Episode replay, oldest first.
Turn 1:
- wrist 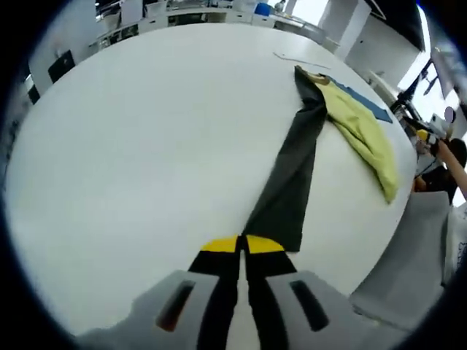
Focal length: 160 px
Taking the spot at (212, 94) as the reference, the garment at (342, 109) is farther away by 5 centimetres.
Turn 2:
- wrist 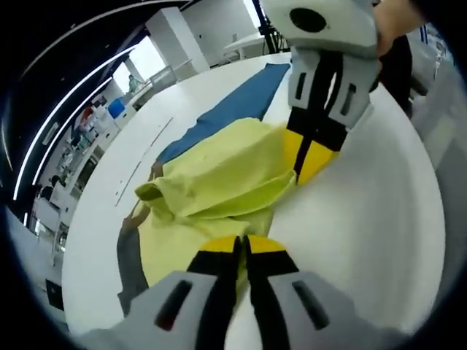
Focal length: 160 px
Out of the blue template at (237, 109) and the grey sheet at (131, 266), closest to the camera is the grey sheet.
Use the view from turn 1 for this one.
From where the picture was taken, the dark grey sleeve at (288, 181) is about 18 centimetres away.
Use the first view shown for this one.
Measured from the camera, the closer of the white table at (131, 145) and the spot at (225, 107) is the white table at (131, 145).
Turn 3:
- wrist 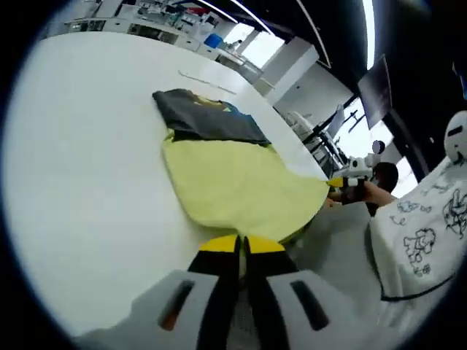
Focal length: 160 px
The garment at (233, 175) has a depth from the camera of 26 centimetres.
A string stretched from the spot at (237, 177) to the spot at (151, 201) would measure 15 centimetres.
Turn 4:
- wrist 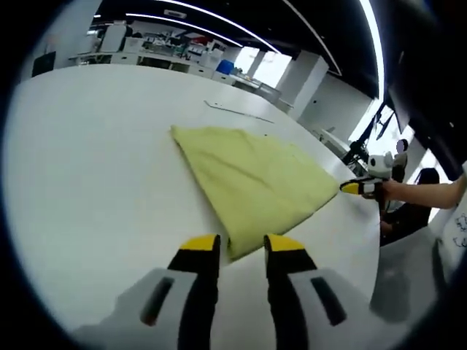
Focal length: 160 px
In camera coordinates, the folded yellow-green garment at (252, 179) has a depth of 22 centimetres.
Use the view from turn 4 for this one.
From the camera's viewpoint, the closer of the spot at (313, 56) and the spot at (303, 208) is the spot at (303, 208).
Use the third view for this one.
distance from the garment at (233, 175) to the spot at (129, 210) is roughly 17 centimetres
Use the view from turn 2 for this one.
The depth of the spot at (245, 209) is 15 centimetres.
